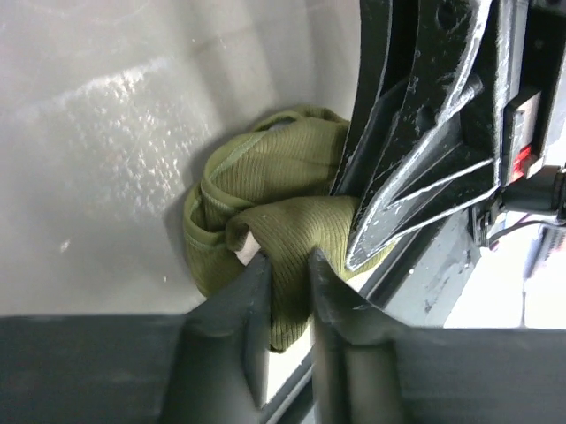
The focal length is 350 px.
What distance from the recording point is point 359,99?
0.486 ft

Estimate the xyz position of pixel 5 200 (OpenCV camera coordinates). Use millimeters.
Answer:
(-83, -4, 101)

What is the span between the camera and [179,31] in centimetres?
13.0

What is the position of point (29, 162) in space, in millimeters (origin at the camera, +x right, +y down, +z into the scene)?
(-78, -15, 104)

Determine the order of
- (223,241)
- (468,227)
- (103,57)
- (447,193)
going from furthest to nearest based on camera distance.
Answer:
(468,227) > (447,193) > (223,241) > (103,57)

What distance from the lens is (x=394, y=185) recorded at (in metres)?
0.142

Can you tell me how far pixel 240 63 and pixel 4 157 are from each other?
9.5 cm

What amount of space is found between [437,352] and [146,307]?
13.0 centimetres

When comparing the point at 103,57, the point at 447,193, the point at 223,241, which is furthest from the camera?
the point at 447,193

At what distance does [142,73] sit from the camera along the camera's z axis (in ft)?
0.403

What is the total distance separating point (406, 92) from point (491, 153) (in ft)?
0.156

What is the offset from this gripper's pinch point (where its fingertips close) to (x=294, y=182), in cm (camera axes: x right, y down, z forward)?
(0.3, -3.3, 1.2)

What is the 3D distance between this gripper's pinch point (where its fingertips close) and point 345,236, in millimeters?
26

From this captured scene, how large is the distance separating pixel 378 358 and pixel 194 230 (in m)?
0.114

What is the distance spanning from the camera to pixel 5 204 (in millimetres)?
101

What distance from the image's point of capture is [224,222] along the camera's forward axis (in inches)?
5.73

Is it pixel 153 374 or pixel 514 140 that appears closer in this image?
pixel 153 374

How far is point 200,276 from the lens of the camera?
146 millimetres

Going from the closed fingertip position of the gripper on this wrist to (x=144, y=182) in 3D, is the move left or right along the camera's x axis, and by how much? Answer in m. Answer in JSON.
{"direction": "left", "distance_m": 0.055}

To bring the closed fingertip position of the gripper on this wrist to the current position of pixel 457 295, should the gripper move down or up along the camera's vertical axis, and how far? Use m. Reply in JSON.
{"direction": "down", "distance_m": 0.078}

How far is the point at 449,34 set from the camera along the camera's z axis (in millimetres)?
101

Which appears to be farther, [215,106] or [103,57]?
[215,106]

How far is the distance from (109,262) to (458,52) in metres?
0.135

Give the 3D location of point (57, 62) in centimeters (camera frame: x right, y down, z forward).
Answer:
(-7.1, -4.6, 10.4)

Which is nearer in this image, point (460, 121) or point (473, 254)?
point (460, 121)

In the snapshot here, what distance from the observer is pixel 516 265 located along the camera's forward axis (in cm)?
61.8
